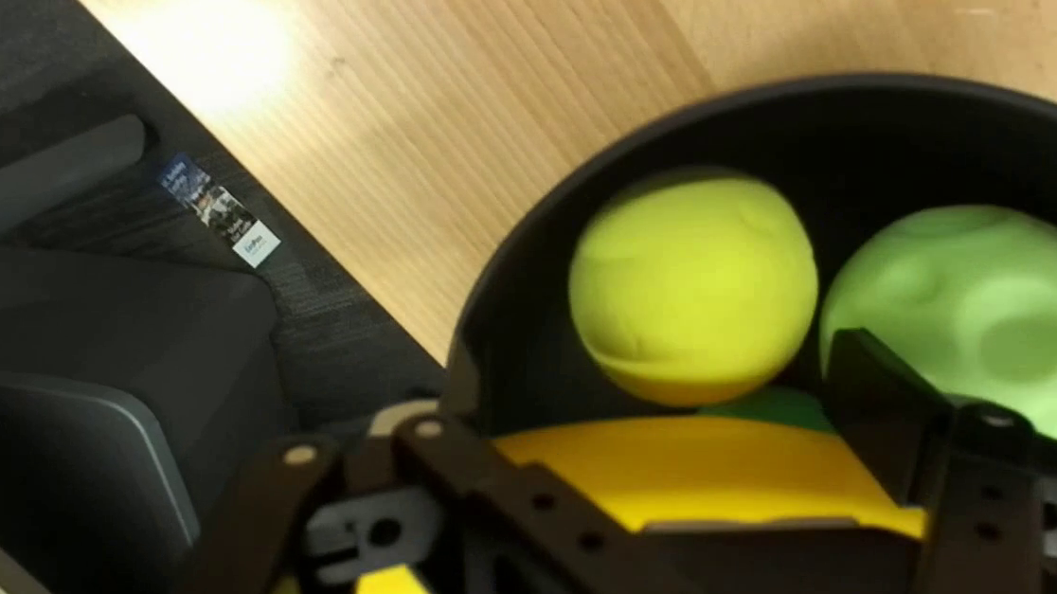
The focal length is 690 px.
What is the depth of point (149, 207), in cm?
109.2
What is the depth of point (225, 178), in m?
1.04
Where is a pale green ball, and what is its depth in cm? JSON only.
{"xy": [993, 256], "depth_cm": 15.0}
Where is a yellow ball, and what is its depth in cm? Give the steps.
Position in the image: (694, 285)
Edge pixels: (661, 185), (728, 401)
Size in pixels = sqrt((728 - 661)^2 + (401 - 185)^2) = 226 px
True size: about 5.4 cm
Depth = focal length * true size / size in pixels = 690 * 5.4 / 226 = 16.5 cm
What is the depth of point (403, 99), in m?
0.20
